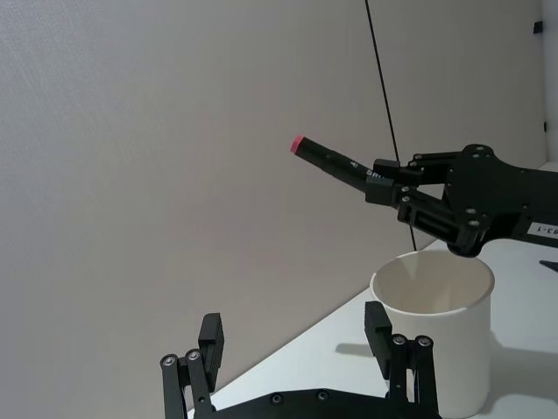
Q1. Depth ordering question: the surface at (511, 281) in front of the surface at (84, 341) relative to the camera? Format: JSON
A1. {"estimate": false}

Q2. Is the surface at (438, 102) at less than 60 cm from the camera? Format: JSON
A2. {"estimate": true}

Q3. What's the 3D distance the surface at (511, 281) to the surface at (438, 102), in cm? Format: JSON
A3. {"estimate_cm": 26.2}

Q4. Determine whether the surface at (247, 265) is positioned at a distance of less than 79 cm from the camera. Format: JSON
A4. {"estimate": true}

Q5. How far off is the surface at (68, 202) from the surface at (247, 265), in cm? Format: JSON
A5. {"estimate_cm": 17.9}

